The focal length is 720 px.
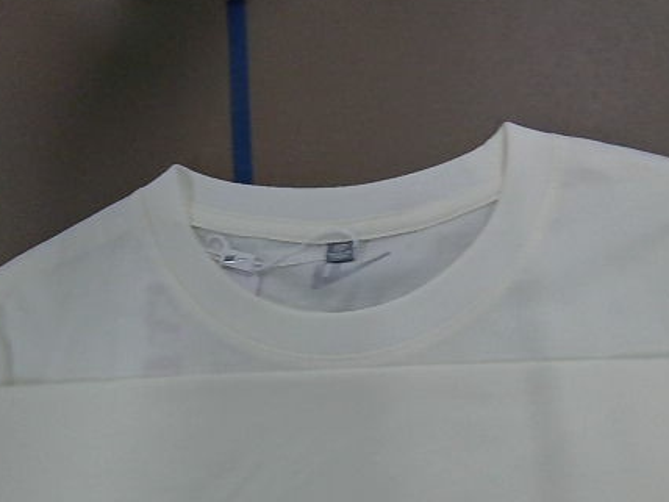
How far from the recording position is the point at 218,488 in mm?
328

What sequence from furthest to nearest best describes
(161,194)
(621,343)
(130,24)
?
(130,24) → (161,194) → (621,343)

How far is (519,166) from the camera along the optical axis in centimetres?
34.2

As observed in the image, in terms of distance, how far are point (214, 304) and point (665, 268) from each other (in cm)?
20.9

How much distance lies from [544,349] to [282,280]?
0.13 meters

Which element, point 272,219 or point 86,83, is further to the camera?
point 86,83

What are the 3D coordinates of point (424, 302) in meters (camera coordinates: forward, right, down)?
(0.334, 0.042, 0.024)

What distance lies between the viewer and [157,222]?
369 millimetres

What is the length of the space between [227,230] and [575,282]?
0.551 feet

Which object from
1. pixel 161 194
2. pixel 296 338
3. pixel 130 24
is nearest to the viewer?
pixel 296 338

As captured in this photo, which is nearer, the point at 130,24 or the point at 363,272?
the point at 363,272

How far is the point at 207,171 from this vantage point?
14.67 inches

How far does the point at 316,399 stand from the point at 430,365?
0.180 feet

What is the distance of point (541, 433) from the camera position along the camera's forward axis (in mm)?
309

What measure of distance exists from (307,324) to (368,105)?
0.11 m

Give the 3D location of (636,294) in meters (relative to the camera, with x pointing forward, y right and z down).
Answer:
(0.317, 0.134, 0.019)

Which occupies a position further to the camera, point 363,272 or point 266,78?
point 266,78

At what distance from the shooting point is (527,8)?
36.3 centimetres

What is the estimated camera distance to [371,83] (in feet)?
1.21

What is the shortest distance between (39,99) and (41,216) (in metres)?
0.07

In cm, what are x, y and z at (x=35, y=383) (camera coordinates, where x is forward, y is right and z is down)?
(35.9, -14.8, 6.6)

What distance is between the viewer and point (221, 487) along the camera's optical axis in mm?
328

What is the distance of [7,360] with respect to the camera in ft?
1.20
